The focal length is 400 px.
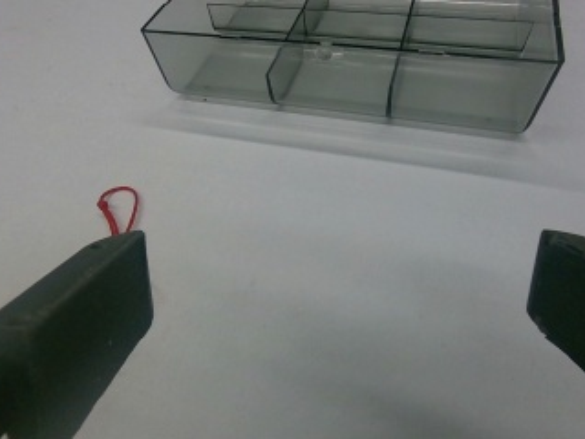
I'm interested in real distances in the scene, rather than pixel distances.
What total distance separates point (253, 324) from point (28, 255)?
110 millimetres

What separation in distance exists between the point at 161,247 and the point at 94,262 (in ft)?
0.327

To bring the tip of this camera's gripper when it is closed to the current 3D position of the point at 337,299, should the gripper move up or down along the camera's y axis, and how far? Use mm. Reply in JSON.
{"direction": "down", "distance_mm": 23}

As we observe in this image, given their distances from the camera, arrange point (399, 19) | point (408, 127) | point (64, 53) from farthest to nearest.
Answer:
point (64, 53) → point (399, 19) → point (408, 127)

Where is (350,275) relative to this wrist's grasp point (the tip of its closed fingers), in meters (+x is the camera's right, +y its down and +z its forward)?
(0.011, 0.015, 0.041)

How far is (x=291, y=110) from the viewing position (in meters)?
0.211

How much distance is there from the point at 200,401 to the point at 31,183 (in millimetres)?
148

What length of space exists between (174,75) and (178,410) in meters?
0.162

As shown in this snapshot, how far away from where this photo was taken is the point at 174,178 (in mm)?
195

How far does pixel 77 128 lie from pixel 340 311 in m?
0.183

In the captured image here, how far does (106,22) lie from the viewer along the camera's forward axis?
0.983 feet

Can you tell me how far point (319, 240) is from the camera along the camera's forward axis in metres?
0.164

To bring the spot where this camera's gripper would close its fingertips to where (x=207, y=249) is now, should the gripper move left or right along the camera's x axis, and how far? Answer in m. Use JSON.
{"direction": "left", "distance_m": 0.047}

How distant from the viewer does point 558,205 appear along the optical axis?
160 mm

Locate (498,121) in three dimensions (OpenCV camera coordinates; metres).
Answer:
(0.095, -0.045, 0.180)

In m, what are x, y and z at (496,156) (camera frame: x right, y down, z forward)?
(0.093, -0.029, 0.179)

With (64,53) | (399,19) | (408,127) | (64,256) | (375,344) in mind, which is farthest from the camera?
(64,53)

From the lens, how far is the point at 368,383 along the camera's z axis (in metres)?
0.130

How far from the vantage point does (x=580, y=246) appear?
7.7 cm

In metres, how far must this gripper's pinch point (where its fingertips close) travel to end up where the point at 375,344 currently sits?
0.048

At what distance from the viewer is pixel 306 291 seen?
0.151 m

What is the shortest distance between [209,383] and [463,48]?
0.719 feet

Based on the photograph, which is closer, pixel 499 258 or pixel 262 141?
pixel 499 258

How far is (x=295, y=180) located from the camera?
0.605 ft

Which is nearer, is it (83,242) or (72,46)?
(83,242)

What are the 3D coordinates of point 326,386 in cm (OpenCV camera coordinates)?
(1.1, 5.5, 13.1)

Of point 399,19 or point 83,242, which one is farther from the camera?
point 399,19
